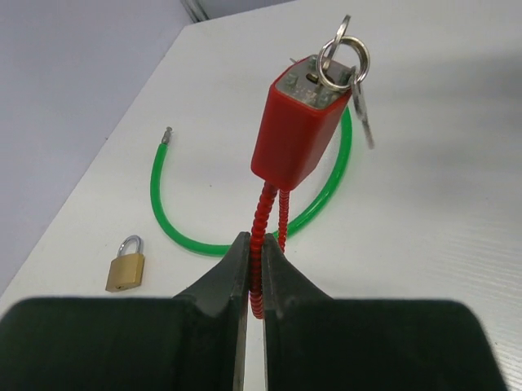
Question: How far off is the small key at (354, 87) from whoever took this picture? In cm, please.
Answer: 8.6 centimeters

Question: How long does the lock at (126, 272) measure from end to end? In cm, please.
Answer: 7.3 centimeters

